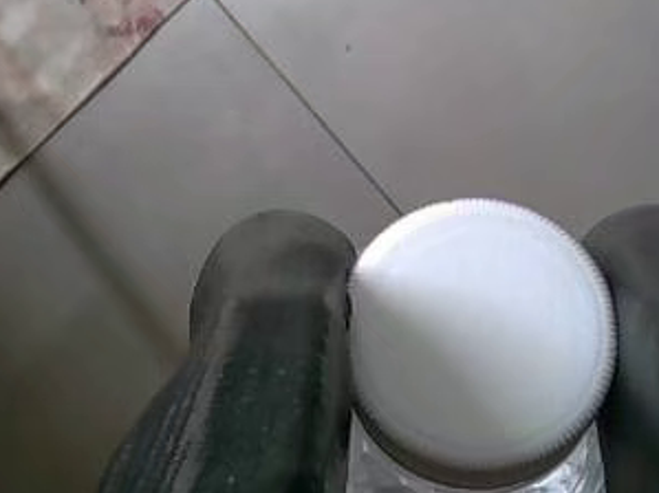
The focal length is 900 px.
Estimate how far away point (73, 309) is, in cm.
76.6
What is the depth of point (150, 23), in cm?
70.0
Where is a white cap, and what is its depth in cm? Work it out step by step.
Pixel: (483, 315)
Edge pixels: (482, 201), (482, 485)
Span in the image = 485 − 201 = 284 px
Physical span ≈ 2.8 cm
Distance from the camera = focal length × physical span ÷ span in the image = 900 × 2.8 ÷ 284 = 8.9 cm
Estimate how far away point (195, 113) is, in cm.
70.7
